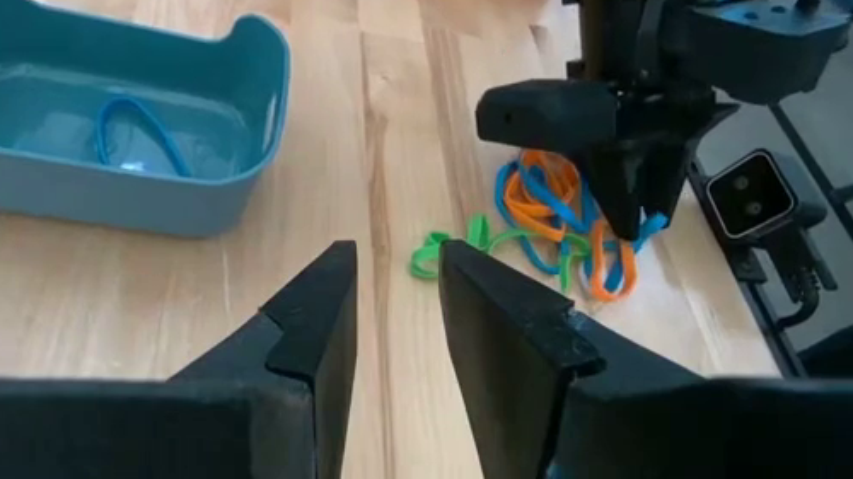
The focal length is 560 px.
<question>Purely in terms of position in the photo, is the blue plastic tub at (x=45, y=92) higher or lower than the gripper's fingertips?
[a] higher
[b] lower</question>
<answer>a</answer>
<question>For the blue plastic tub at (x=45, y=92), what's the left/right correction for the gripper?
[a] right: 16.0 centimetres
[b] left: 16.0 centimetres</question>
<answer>b</answer>
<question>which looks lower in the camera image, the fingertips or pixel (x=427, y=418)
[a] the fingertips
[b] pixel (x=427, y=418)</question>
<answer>b</answer>
